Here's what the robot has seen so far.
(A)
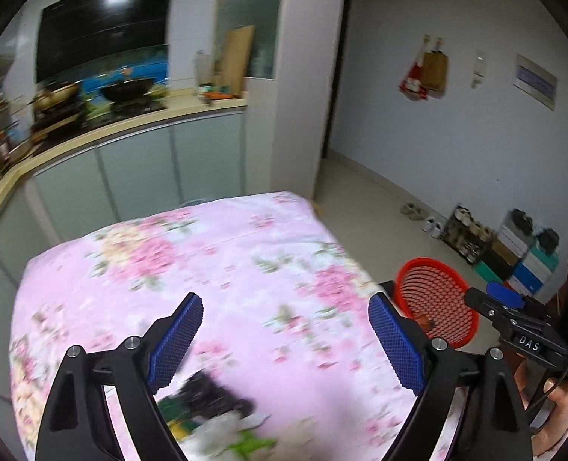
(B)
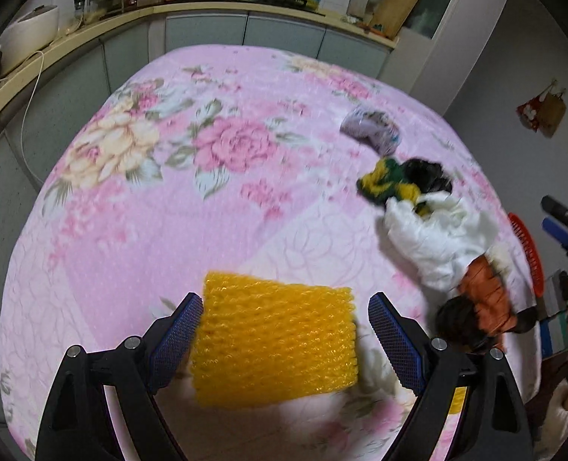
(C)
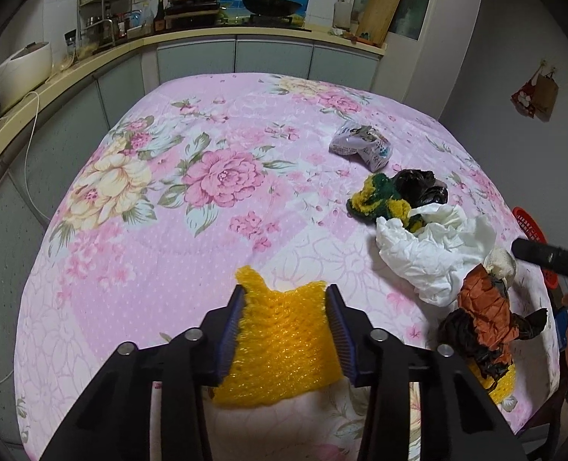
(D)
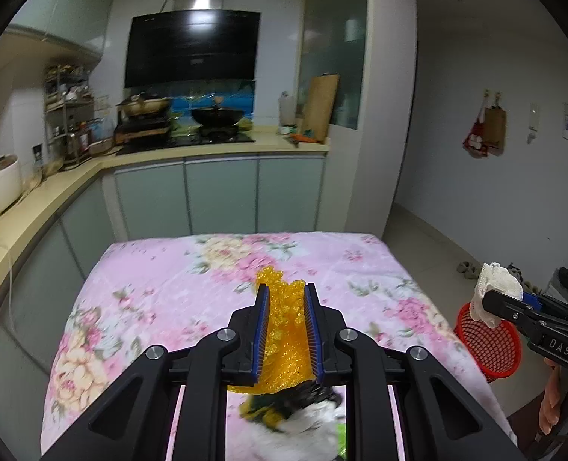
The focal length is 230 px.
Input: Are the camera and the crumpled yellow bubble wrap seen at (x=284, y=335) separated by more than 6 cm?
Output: Yes.
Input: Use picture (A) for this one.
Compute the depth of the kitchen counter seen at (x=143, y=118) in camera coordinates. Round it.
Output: Maybe 79 cm.
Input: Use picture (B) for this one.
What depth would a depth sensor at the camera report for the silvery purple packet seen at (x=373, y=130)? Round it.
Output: It's 22 cm away.
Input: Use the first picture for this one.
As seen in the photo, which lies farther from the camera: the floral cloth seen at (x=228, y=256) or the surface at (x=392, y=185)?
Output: The farther one is the surface at (x=392, y=185).
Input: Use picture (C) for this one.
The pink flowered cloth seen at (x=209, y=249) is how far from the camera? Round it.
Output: The pink flowered cloth seen at (x=209, y=249) sits about 16 cm away.
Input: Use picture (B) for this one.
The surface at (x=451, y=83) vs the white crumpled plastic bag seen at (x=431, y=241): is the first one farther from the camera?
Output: Yes.
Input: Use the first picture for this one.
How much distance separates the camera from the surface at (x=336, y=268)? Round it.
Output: It's 37 cm away.
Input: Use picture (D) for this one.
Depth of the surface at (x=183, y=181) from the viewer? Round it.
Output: Close to 103 cm.
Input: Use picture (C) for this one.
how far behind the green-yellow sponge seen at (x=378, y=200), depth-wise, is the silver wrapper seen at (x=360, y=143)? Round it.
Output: Just about 4 cm.
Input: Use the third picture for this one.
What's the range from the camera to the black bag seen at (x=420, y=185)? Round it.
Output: Roughly 17 cm.
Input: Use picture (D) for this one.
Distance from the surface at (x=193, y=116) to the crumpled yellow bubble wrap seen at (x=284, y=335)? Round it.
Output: That's roughly 131 cm.
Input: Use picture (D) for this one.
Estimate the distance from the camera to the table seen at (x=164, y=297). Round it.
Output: Roughly 34 cm.
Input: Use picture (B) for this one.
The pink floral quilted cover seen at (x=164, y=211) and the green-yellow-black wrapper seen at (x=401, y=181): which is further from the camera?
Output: The green-yellow-black wrapper.
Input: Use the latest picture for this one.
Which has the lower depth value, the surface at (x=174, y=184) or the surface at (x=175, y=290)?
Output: The surface at (x=175, y=290) is closer to the camera.
